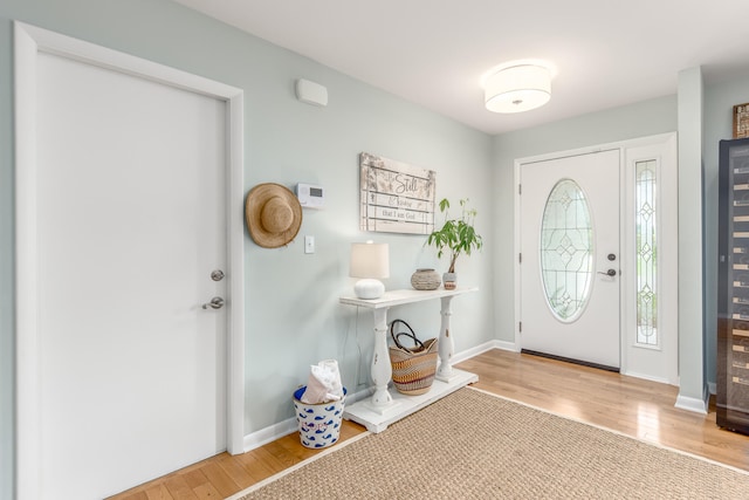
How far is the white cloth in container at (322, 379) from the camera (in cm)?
216.0
